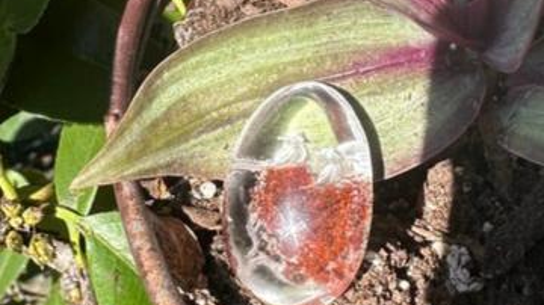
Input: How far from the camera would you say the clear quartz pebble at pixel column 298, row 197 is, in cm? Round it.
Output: around 37 cm
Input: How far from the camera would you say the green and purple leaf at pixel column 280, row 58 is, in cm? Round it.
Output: around 37 cm
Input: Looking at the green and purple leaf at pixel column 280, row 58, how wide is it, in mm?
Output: around 26 mm
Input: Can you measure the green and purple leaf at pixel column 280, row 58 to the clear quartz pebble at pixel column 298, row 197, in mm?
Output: around 29 mm
